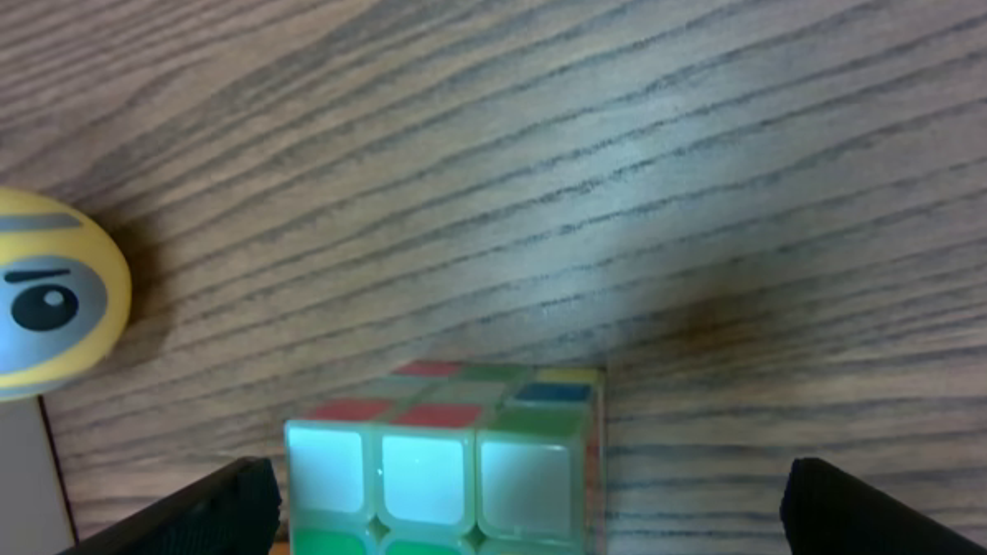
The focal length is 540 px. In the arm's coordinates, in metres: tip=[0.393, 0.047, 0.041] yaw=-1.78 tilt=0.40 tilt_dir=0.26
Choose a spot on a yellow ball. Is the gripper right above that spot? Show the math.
Yellow ball: pixel (63, 267)
Spot straight below the gripper: (521, 488)
Offset right in the picture ≈ -0.125 m
Offset up in the picture ≈ 0.038 m
Picture right, in the arm's axes = (cos(yaw), sin(yaw)) = (cos(-1.78), sin(-1.78)) = (-0.208, -0.978)
Picture up, in the arm's axes = (-sin(yaw), cos(yaw)) = (0.978, -0.208)
Move = offset right · picture right + offset up · picture up = -0.125 · (-0.208, -0.978) + 0.038 · (0.978, -0.208) = (0.063, 0.114) m
New position = tip + move = (0.393, 0.047) + (0.063, 0.114) = (0.456, 0.161) m
Length of the move = √(0.063² + 0.114²) = 0.130 m
Lined up (within 0.02 m)? 0.130 ≥ 0.02, so no
